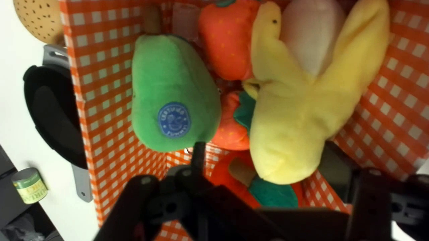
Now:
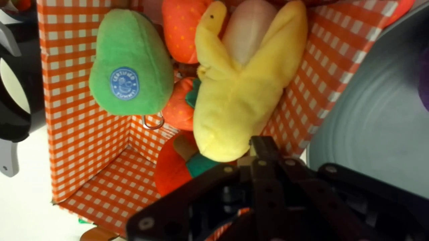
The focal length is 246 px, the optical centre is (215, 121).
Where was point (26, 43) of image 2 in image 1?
hidden
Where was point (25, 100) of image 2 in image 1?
hidden
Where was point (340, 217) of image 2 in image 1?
on the gripper
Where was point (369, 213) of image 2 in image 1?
on the gripper
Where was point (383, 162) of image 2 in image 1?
out of view
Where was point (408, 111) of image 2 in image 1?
out of view
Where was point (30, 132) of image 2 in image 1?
hidden
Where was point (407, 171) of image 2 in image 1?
out of view
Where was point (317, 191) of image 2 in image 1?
on the gripper
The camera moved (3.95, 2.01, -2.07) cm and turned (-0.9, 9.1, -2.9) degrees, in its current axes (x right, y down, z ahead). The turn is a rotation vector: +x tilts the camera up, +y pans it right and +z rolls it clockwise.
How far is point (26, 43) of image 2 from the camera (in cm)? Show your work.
Same point in image 1: hidden, so can't triangulate
Estimated depth ≈ 22.8 cm
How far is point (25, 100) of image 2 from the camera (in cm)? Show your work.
Same point in image 1: hidden, so can't triangulate
Estimated depth ≈ 29.7 cm
